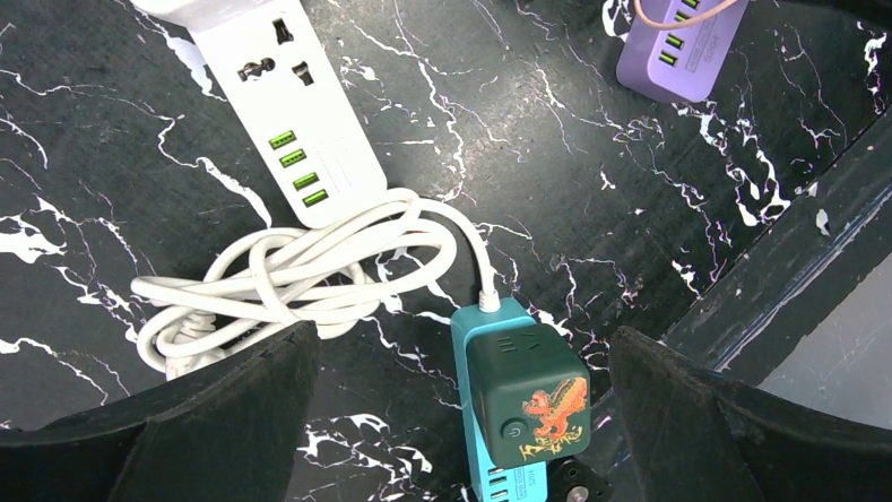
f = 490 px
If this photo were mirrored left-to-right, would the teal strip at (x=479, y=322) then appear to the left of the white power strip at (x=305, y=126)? Yes
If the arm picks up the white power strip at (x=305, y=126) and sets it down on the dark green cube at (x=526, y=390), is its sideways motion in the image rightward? Yes
